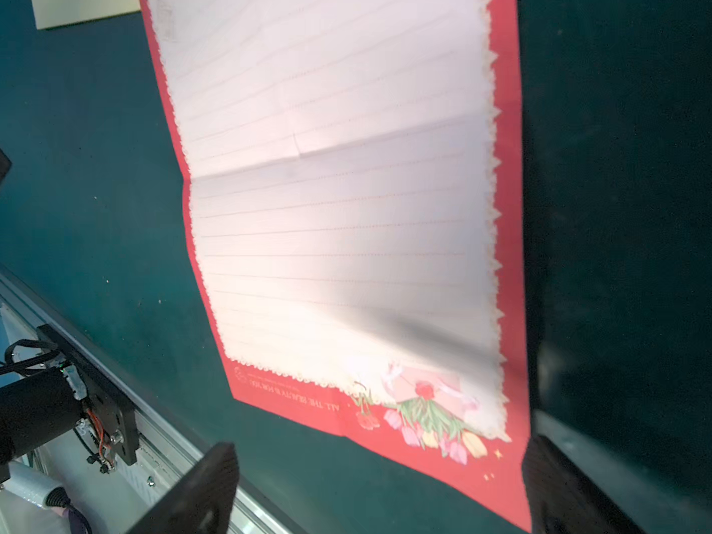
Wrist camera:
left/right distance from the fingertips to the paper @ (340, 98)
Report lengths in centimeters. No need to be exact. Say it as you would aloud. left by one centimetre
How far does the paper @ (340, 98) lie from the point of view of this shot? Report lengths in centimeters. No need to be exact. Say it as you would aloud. twelve centimetres
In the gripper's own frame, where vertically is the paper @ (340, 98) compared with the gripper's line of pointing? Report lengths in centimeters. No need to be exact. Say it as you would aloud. up by nine centimetres
